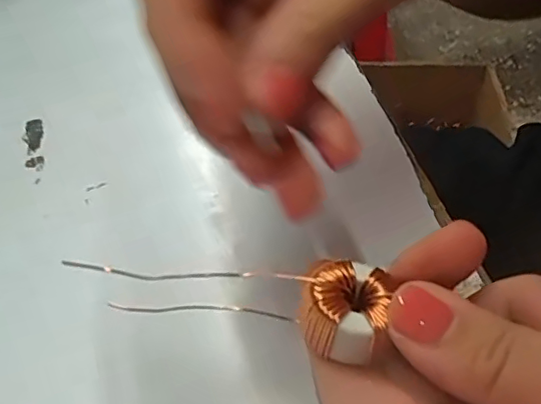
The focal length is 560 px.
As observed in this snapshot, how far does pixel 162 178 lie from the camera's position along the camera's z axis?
0.215 m

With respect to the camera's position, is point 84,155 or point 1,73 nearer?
point 84,155

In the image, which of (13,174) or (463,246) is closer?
(463,246)

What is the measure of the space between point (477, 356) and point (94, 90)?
0.200 meters

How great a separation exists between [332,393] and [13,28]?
0.884 ft

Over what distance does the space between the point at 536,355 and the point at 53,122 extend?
0.694 feet

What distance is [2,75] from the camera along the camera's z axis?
276 millimetres

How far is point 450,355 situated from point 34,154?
19.1 centimetres

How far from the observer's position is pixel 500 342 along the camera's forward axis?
0.115m

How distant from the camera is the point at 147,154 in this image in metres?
0.220

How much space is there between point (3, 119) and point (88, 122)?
0.150ft

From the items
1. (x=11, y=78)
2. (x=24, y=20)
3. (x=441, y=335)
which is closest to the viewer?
(x=441, y=335)

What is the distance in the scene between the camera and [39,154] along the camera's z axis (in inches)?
9.36

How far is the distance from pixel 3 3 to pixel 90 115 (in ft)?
0.460

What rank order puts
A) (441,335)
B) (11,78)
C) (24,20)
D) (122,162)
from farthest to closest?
(24,20), (11,78), (122,162), (441,335)

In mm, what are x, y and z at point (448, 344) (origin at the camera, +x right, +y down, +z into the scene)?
(38, 30, 119)

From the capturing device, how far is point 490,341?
4.57 inches

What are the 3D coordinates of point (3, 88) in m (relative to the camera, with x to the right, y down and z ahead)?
(-0.129, -0.055, 0.270)

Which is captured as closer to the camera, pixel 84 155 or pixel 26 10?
pixel 84 155

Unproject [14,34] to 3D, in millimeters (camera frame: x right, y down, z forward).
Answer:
(-136, -89, 296)

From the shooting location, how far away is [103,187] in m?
0.222

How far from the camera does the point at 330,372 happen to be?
13.0 centimetres

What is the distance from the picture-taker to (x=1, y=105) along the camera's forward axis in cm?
26.2
